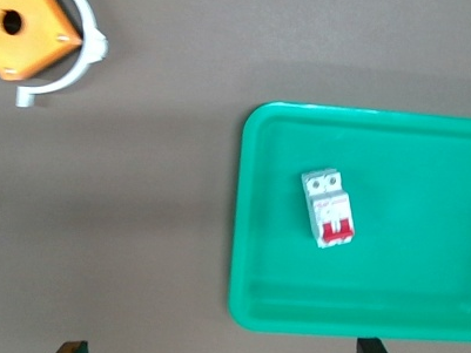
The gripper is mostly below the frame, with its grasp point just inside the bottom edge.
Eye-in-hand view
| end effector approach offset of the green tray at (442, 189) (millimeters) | 356 |
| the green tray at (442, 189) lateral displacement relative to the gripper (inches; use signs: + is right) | 9.1 |
